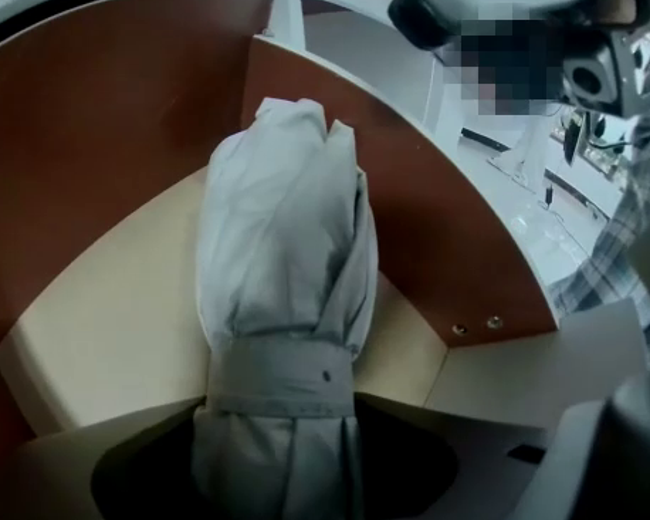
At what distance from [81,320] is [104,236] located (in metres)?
0.067

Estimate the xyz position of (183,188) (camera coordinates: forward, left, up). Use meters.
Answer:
(0.149, 0.113, 0.063)

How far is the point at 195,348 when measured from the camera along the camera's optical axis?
0.112 meters

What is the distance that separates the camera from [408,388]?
16.0 centimetres

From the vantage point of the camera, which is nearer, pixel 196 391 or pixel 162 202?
pixel 196 391

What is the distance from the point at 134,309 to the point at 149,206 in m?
0.083

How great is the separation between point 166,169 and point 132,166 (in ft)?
0.098

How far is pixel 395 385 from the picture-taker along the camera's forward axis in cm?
15.7

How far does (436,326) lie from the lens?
0.187 metres

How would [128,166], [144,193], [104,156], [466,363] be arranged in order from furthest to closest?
[466,363], [144,193], [128,166], [104,156]

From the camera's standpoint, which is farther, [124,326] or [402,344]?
[402,344]

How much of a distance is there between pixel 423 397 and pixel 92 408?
0.847 feet

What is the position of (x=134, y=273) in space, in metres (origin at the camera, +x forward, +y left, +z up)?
(0.113, 0.132, -0.006)

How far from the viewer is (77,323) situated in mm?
85

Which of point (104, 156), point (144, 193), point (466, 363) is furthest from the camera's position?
point (466, 363)

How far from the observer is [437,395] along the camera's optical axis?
0.159 metres

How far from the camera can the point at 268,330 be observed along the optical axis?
2.96 inches

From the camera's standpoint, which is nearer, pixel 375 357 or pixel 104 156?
pixel 104 156

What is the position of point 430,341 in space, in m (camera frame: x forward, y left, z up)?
(0.184, -0.099, -0.071)

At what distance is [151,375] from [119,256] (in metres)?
0.091

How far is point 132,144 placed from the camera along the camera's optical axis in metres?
0.093

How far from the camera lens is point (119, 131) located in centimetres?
7.9

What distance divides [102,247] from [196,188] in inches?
3.53
